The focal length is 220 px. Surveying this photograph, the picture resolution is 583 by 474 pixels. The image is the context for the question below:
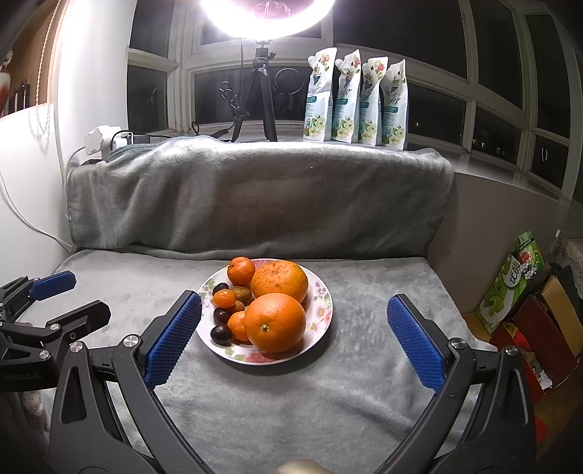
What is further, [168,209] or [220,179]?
[168,209]

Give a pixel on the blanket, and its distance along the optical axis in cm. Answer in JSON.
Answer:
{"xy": [328, 394], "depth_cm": 18.4}

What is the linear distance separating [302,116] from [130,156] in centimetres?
90.2

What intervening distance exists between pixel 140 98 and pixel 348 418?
1.147 m

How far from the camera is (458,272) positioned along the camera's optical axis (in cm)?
45.7

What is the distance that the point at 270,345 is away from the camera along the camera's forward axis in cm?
19.0

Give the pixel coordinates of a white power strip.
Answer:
(104, 140)

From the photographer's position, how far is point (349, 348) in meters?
0.242

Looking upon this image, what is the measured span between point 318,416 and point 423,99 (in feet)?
4.473

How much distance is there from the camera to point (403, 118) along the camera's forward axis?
1.413 feet

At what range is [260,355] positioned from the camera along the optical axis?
0.702 feet

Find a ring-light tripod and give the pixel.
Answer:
(265, 97)

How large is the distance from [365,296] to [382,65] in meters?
0.487

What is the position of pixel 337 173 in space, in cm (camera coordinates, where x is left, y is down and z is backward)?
(-6.9, -8.7, -33.5)

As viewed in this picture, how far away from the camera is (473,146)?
993 millimetres

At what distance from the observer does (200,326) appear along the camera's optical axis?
0.775 ft

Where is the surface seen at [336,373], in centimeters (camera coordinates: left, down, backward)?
(-4.8, 16.0, -21.0)

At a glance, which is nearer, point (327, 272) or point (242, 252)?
point (327, 272)

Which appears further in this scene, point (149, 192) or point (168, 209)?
point (168, 209)

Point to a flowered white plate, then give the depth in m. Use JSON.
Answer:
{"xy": [323, 310], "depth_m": 0.271}

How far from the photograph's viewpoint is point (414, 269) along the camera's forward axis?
36.6 cm
